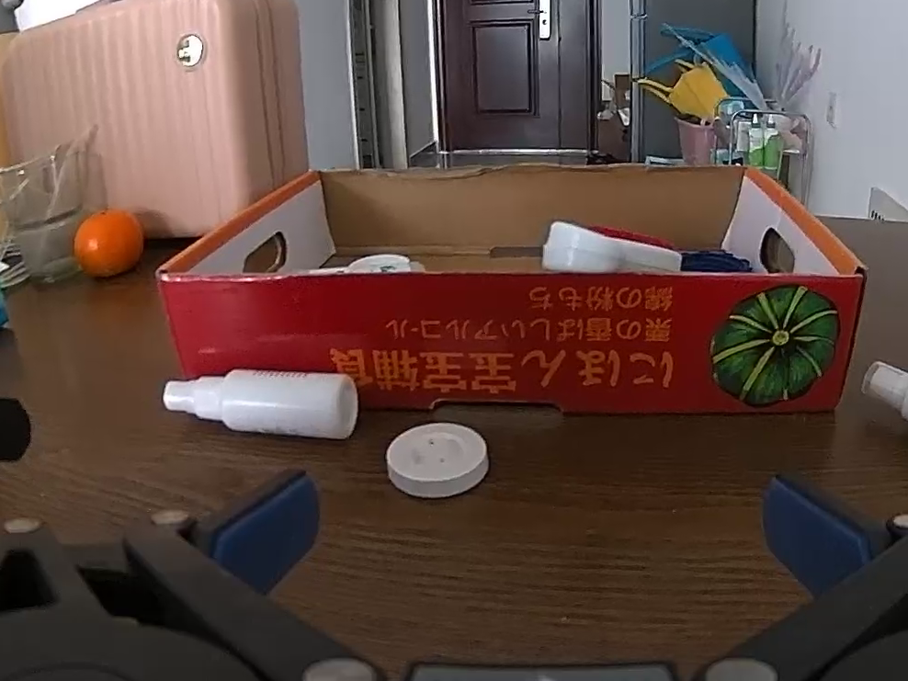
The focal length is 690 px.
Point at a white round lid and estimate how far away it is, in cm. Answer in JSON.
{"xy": [430, 459], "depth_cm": 26.8}
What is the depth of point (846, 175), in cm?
163.6
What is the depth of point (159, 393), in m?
0.33
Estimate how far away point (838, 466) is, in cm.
26.7
